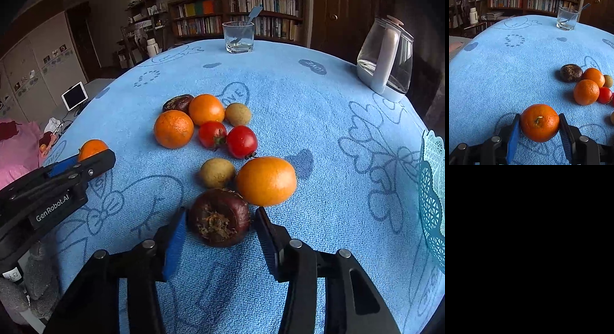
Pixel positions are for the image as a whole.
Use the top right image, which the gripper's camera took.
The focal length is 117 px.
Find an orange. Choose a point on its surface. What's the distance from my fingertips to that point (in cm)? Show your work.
Where the fingertips would meet: at (539, 117), depth ≈ 13.1 cm
Orange: at (539, 122), depth ≈ 9.7 cm
Forward = object depth - fingertip depth = 9.7 - 13.1 = -3.4 cm
Right of the fingertips ≈ 0.0 cm
Down from the fingertips ≈ -0.4 cm
Distance = √(forward² + right² + down²) = √((-3.4)² + 0.0² + (-0.4)²) = 3.4 cm
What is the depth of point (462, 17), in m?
1.385
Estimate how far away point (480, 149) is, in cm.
6.8
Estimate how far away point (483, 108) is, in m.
0.138
